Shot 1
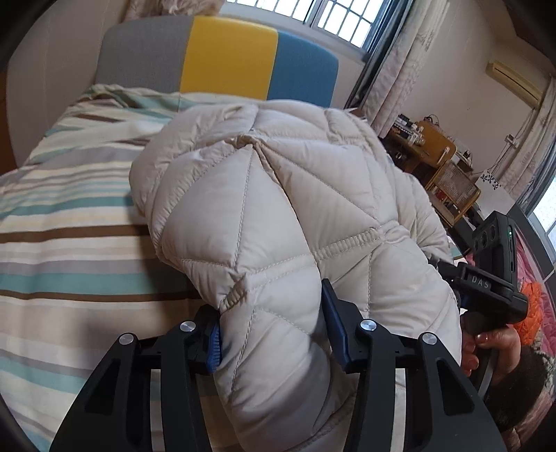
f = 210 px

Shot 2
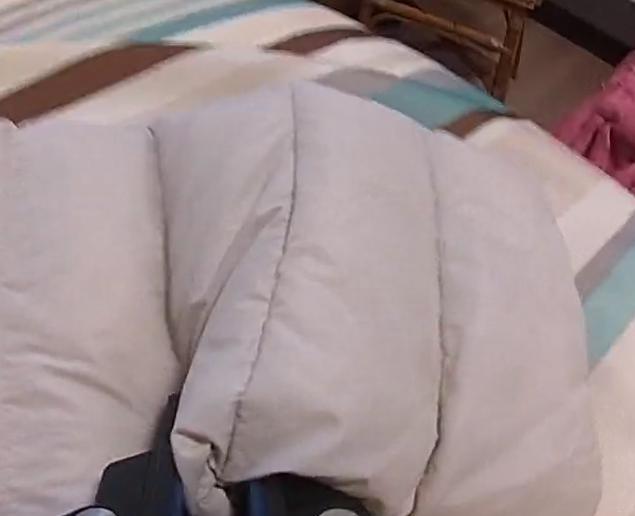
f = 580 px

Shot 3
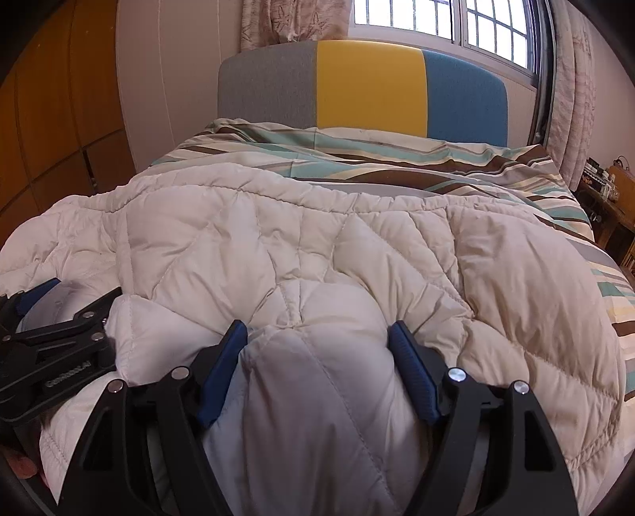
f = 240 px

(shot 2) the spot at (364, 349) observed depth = 112mm
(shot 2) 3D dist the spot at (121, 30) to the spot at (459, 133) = 186mm
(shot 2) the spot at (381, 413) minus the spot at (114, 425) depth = -20mm
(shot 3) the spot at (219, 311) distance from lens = 108mm
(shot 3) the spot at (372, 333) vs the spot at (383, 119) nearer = the spot at (372, 333)
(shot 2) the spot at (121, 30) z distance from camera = 286mm
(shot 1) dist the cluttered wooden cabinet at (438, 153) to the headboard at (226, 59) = 1847mm
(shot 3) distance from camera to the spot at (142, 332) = 88mm
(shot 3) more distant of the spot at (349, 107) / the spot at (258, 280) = the spot at (349, 107)
